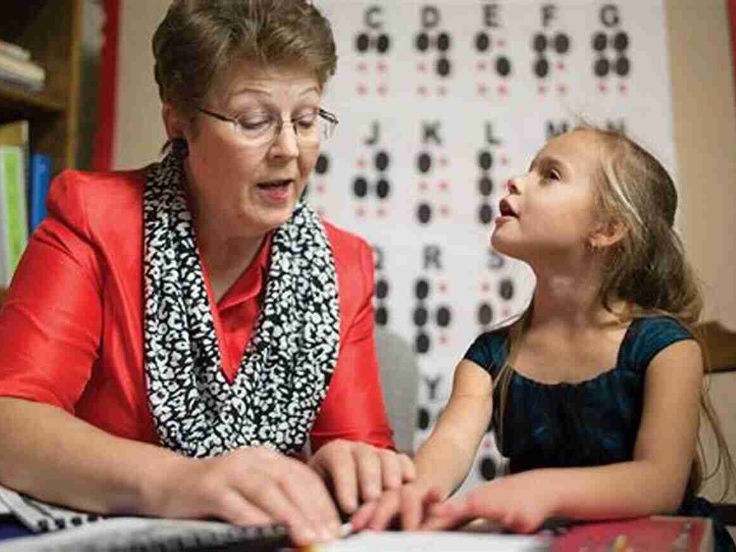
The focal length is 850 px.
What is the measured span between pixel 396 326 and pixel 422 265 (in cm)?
11

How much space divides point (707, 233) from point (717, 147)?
0.47 feet

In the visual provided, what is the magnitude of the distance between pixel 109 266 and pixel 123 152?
62 cm

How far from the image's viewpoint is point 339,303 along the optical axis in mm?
1027

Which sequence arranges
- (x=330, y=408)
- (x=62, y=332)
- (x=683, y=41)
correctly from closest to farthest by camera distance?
1. (x=62, y=332)
2. (x=330, y=408)
3. (x=683, y=41)

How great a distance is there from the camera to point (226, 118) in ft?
2.95

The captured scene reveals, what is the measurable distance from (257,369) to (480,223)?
0.51m

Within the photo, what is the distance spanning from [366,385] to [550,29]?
26.3 inches

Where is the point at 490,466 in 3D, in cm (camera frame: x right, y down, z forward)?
(16, 25, 112)

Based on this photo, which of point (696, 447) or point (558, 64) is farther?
point (558, 64)

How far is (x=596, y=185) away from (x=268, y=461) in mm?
539

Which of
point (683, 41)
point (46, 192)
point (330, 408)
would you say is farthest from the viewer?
point (46, 192)

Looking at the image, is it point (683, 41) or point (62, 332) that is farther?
point (683, 41)

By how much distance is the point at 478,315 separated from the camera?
50.3 inches

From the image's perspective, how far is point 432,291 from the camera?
134 cm

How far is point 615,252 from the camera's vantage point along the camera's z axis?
37.8 inches

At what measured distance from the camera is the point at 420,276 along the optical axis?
4.44 ft

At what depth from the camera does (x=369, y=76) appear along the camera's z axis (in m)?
1.40

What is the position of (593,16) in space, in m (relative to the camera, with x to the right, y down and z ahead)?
(0.35, -0.40, 1.31)

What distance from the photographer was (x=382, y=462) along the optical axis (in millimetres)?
654

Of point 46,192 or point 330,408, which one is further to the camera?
point 46,192

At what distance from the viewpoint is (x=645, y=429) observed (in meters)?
0.83

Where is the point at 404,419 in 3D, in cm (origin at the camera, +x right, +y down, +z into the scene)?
(6, 22, 133)
